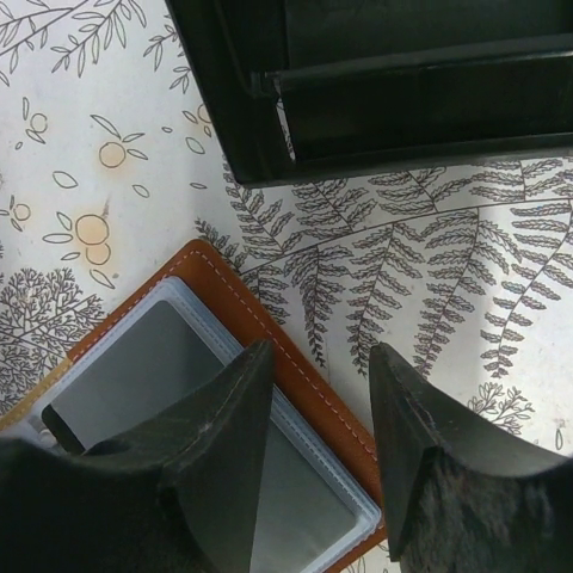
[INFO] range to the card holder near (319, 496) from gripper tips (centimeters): 4.2
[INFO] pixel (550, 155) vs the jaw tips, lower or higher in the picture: higher
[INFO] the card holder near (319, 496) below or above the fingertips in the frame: below
